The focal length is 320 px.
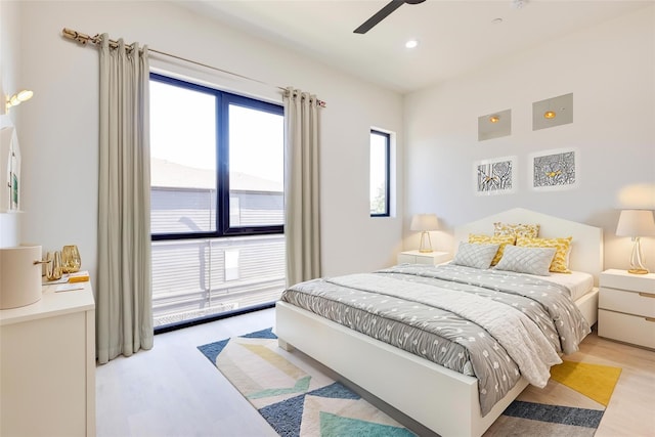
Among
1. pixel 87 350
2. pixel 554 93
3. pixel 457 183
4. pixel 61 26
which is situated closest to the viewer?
pixel 87 350

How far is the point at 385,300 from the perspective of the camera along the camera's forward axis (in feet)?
6.71

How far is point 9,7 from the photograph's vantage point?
1.88m

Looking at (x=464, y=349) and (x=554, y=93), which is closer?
(x=464, y=349)

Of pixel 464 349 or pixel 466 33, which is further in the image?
pixel 466 33

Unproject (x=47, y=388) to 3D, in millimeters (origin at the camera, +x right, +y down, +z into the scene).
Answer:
(-1097, 666, 1256)

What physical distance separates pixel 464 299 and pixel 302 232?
2.04m

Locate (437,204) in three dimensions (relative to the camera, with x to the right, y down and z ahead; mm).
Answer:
(1556, -203, 4531)

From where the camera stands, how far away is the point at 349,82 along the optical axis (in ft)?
13.9

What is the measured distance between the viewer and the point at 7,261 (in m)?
1.23

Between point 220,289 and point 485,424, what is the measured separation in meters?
2.96

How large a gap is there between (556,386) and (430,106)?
3.71 meters

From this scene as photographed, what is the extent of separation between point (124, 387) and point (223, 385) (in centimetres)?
63

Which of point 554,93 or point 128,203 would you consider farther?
point 554,93

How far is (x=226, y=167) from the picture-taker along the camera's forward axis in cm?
332

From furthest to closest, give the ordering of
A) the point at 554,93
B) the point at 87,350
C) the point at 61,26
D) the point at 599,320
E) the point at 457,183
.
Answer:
the point at 457,183, the point at 554,93, the point at 599,320, the point at 61,26, the point at 87,350

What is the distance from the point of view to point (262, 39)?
3.39m

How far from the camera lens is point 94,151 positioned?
2471mm

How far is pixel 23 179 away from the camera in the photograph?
2.19 meters

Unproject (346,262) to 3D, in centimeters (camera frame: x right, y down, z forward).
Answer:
(25, 58, 423)

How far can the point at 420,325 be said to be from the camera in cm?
167

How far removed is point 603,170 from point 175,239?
4.20m

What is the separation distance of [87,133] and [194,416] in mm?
2166
